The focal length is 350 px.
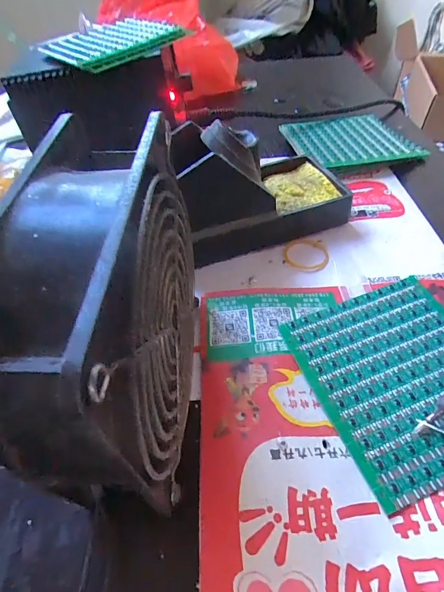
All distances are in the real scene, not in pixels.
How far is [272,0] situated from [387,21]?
1.764ft

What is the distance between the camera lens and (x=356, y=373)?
184 mm

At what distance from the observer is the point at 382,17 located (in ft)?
4.416

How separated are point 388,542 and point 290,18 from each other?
148.2 centimetres

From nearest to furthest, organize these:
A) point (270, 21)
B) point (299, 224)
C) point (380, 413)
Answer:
point (380, 413)
point (299, 224)
point (270, 21)

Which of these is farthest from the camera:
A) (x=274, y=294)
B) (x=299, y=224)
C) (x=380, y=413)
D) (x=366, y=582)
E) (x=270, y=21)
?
(x=270, y=21)

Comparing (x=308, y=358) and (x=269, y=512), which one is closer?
(x=269, y=512)

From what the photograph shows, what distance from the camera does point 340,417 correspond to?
0.170m

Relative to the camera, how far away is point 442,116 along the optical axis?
2.188 feet

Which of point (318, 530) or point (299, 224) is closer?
point (318, 530)

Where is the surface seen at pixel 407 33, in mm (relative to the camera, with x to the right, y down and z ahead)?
(488, -688, 919)

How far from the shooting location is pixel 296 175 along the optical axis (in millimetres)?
289

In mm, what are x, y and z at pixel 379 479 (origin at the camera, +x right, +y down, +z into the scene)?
(68, 80, 153)

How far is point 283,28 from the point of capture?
3.897ft

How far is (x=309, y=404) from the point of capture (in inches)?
7.00

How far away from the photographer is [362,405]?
0.174m

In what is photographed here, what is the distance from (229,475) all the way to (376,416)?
0.076 meters

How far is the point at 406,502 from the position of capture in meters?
0.147

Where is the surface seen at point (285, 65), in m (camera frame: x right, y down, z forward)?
(0.103, -0.372, 0.566)

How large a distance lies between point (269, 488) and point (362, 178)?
0.883 feet

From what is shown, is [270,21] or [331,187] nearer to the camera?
[331,187]

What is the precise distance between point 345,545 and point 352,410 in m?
0.056

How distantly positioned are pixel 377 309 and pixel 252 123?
0.230 metres
